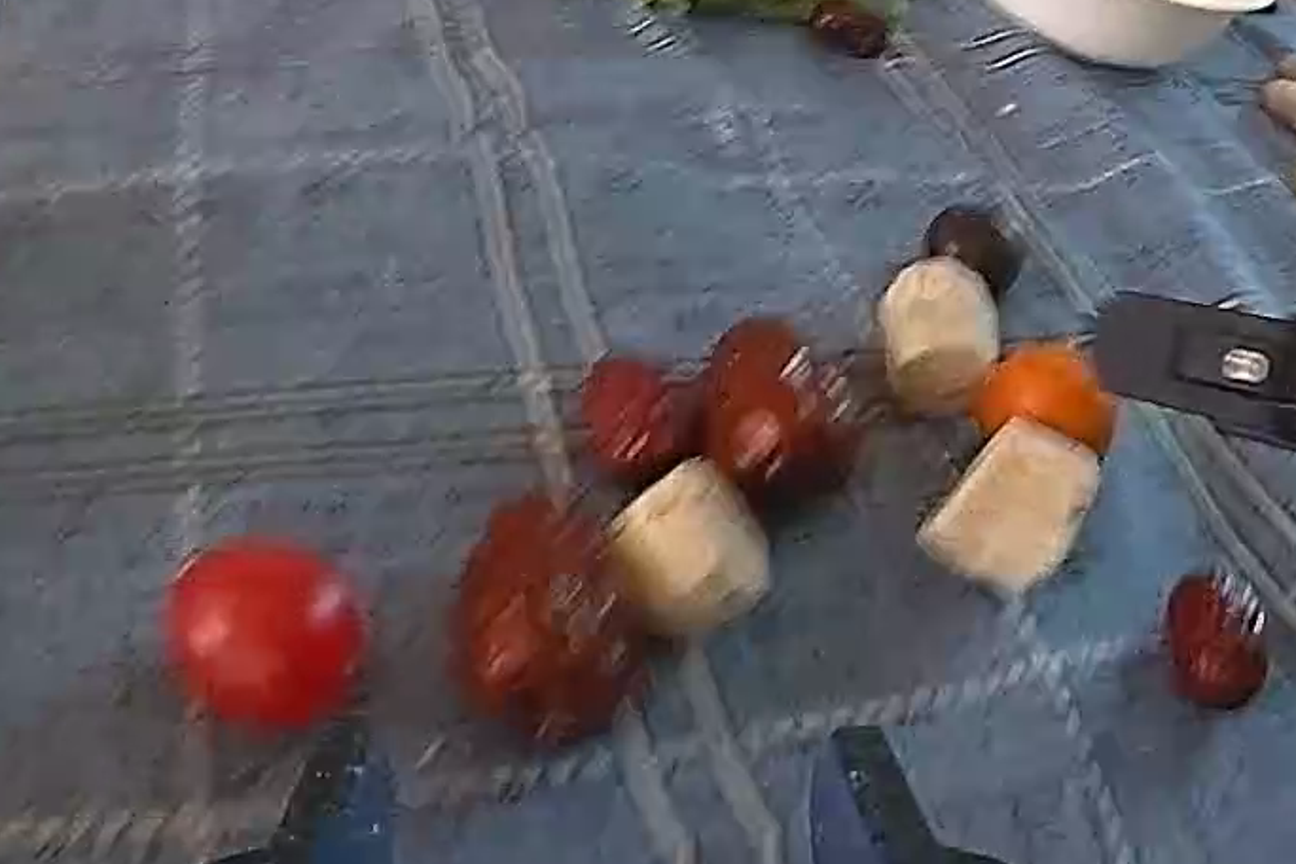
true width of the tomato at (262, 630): 3.2 centimetres
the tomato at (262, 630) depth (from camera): 16.6 centimetres
